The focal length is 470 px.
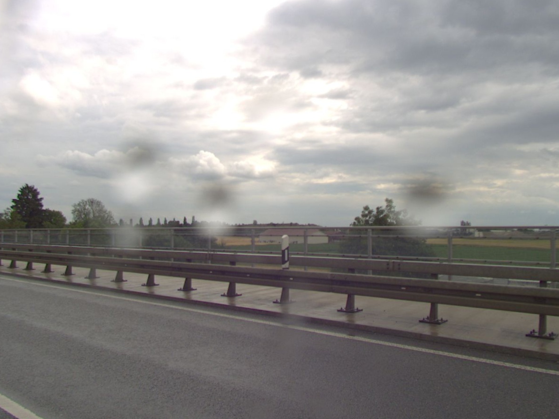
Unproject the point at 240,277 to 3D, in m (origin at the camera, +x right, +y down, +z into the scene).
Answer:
(-0.74, 1.23, 8.60)

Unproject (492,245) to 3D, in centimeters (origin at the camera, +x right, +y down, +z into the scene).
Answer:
(405, 68, 920)

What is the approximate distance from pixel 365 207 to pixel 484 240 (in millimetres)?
32407

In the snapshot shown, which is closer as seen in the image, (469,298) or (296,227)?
(469,298)

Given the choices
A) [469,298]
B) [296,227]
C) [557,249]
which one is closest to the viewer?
[469,298]

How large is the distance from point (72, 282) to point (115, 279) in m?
1.07

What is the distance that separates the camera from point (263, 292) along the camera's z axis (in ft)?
30.6

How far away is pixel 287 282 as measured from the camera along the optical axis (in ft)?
25.6

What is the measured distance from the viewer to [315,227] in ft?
38.8

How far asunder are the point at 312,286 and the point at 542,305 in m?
3.18

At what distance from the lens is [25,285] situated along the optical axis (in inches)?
457

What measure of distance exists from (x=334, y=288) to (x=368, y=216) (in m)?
35.5

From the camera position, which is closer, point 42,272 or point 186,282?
point 186,282

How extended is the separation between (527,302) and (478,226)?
3.86 m

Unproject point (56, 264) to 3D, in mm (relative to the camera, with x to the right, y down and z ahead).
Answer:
(-6357, 1529, 13008)

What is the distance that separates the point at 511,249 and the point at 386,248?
3029 cm

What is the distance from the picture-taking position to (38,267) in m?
16.0

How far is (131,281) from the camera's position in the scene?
11863 millimetres

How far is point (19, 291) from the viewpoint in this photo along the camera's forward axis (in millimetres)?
10312

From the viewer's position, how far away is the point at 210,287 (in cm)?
1042

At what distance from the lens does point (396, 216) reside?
42.5m

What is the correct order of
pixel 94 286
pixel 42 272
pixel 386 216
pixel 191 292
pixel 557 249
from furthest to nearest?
pixel 386 216 → pixel 42 272 → pixel 94 286 → pixel 191 292 → pixel 557 249

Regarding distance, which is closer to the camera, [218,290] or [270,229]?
[218,290]
